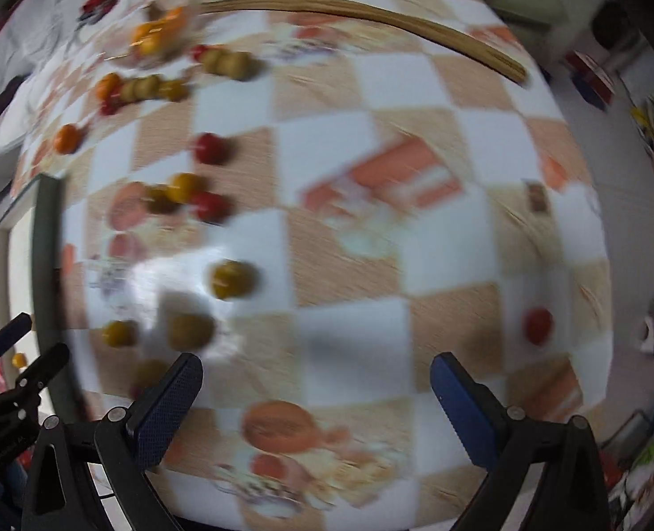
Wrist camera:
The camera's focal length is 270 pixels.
depth to point <282, 153>:
169 mm
point <160, 181> z-depth:
176 mm
depth of point <244, 75>:
170 mm
point <163, 237> z distance from camera:
172 mm
point <280, 146> z-depth:
170 mm
depth of point <216, 107>:
178 mm
depth of point <370, 235>:
160 mm
